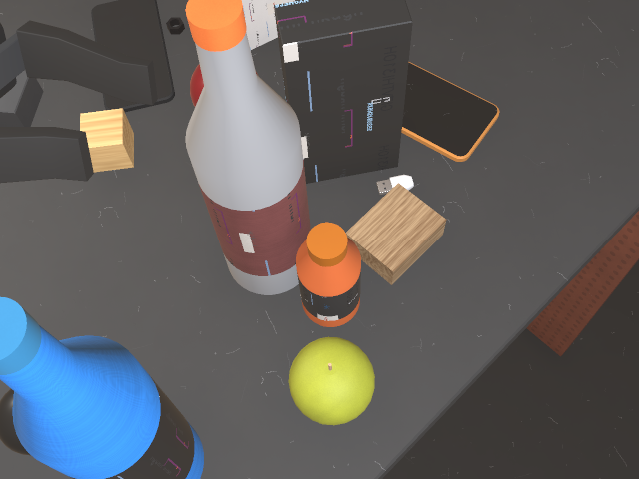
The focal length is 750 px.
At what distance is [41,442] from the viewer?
1.273 feet

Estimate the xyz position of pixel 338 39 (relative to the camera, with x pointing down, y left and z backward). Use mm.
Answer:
(-140, -14, -529)

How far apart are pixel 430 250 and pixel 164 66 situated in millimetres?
326

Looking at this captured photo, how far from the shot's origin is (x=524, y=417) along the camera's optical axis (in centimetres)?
153.2

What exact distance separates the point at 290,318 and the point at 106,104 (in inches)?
11.41

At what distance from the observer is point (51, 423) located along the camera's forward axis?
0.375 meters

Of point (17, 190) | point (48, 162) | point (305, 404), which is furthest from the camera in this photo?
point (17, 190)

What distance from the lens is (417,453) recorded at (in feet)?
4.945

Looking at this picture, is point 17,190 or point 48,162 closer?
point 48,162

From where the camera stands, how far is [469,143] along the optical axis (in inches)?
27.38

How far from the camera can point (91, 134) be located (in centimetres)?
67.9

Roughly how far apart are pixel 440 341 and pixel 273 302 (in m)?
0.143

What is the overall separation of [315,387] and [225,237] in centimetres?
13.0

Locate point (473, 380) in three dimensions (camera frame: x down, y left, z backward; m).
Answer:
(0.114, -0.125, -0.616)

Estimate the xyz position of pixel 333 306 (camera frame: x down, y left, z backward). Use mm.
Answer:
(53, -11, -588)

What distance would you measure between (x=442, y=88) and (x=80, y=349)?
462 millimetres

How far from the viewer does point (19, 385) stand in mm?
339

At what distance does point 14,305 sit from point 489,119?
1.650 ft

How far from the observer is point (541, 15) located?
30.35 inches

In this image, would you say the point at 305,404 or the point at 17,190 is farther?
the point at 17,190

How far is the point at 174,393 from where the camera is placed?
60.8cm

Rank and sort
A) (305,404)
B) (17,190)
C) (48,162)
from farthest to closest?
1. (17,190)
2. (305,404)
3. (48,162)
